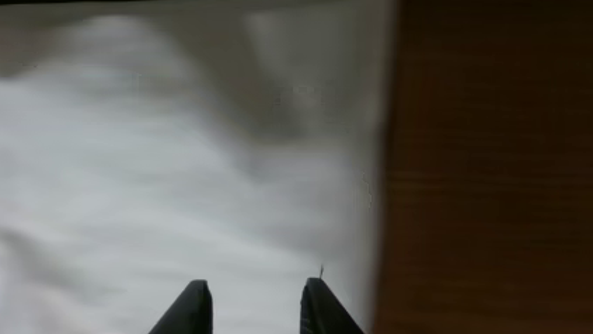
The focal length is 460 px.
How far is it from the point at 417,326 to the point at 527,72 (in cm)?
12.8

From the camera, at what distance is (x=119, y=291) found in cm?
20.0

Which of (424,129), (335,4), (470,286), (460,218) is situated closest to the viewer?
(335,4)

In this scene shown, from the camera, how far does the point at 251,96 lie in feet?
0.51

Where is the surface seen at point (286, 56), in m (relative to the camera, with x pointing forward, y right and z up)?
(0.150, -0.003, 0.037)

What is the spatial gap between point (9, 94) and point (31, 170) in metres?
0.03

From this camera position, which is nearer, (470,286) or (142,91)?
(142,91)

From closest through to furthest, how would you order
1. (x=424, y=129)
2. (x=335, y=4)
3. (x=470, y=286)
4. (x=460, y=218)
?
(x=335, y=4), (x=424, y=129), (x=460, y=218), (x=470, y=286)

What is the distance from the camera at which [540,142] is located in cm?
17.4

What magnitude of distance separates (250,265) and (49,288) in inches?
3.58

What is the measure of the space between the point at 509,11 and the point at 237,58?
0.09 m

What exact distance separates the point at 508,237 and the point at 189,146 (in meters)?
0.14

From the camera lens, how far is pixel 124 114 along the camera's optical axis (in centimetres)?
15.6

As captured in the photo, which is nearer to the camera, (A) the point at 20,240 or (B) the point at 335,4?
(B) the point at 335,4

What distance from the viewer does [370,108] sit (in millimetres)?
162

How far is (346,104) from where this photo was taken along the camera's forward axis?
0.527ft

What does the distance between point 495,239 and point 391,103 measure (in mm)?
81

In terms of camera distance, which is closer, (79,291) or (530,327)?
(79,291)

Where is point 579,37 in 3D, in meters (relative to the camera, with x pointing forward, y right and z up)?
(0.154, 0.092, 0.043)

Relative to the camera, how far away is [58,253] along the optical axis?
18.6 cm

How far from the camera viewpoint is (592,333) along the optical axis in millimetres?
235

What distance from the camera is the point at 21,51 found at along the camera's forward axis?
141 millimetres

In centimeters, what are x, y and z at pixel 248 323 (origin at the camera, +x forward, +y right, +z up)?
(21.6, -2.3, -7.3)
